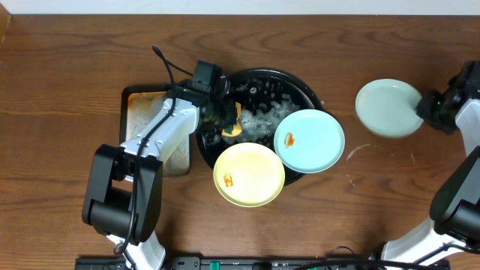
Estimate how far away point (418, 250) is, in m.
0.577
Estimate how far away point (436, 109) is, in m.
0.763
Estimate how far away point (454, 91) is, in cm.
64.7
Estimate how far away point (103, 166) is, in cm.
46.9
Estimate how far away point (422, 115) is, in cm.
81.2
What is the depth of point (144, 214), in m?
0.467
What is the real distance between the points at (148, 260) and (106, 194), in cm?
21.5
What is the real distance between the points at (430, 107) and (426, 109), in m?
0.013
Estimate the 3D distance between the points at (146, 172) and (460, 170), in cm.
44.5
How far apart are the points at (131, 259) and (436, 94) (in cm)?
75.3
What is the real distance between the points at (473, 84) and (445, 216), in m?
0.339
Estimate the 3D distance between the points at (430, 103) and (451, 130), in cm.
7.8
